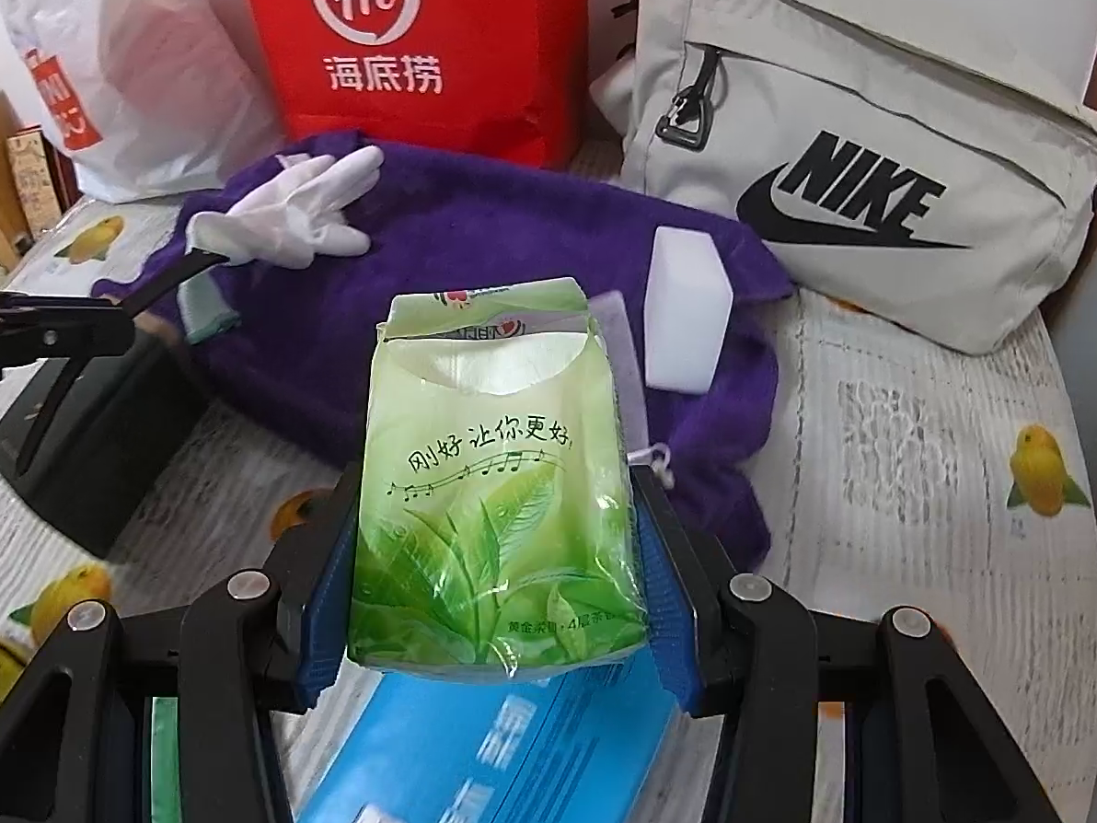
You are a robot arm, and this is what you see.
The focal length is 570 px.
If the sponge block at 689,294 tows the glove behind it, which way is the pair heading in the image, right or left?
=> right
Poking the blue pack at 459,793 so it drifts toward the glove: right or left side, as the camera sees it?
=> right
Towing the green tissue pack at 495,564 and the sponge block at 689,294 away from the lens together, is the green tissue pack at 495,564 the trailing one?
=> yes
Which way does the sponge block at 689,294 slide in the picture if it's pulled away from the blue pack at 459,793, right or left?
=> right
